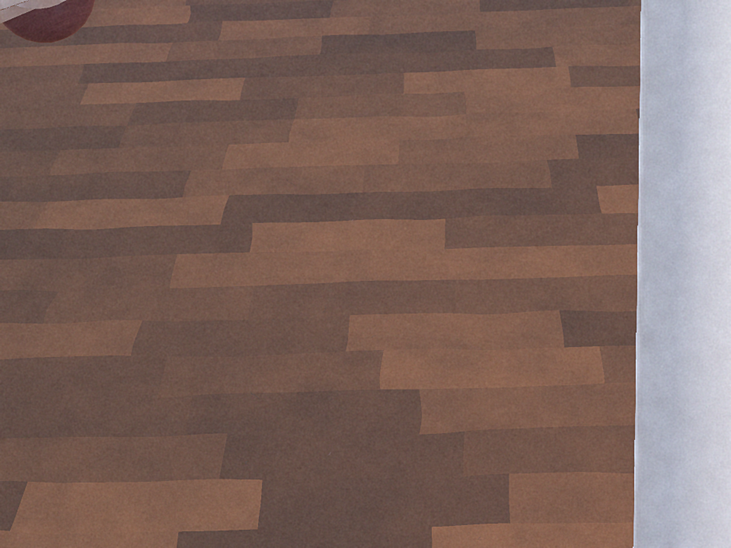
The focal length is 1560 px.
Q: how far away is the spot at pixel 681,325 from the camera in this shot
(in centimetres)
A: 62.3
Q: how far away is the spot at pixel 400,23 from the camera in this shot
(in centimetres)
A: 185.9
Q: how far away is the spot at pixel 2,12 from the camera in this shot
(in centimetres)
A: 91.4
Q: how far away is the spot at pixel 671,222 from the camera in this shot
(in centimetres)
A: 60.4
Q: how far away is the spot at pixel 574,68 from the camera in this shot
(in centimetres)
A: 172.7
